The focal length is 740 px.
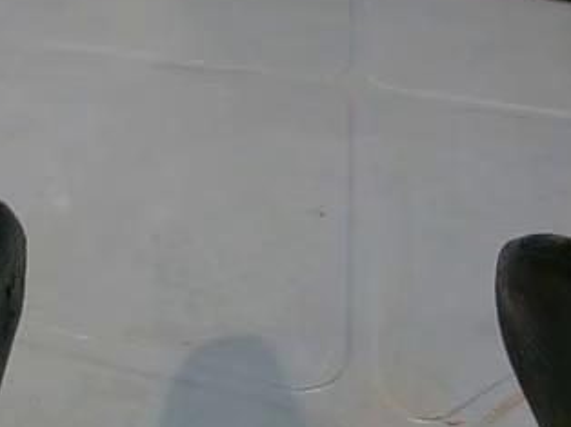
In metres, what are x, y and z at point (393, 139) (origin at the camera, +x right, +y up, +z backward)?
(0.028, 0.020, -0.201)

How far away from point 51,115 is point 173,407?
0.359ft

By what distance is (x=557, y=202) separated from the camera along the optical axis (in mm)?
182

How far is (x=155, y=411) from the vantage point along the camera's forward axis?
0.448 ft

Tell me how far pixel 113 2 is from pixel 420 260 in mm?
161

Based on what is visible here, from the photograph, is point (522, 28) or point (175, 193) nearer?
point (175, 193)

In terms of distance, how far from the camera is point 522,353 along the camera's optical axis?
0.096 m

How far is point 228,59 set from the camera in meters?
0.234

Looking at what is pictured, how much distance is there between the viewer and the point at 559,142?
201mm

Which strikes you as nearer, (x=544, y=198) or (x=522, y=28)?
(x=544, y=198)

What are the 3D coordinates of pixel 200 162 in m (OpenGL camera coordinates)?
(-0.022, 0.013, -0.193)

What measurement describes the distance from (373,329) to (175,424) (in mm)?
44

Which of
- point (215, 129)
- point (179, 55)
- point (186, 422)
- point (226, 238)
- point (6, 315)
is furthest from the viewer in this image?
point (179, 55)

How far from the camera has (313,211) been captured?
0.588ft

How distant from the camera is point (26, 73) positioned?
0.752ft

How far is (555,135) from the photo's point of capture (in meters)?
0.203

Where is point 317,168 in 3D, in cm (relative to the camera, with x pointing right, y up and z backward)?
(0.8, 1.2, -19.1)

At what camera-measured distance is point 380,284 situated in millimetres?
162

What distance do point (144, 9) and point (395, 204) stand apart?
132 millimetres

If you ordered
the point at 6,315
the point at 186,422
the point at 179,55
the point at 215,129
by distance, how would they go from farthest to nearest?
the point at 179,55
the point at 215,129
the point at 186,422
the point at 6,315

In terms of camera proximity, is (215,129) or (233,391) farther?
(215,129)

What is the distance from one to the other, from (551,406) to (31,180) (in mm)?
141

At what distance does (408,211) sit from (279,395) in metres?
0.061
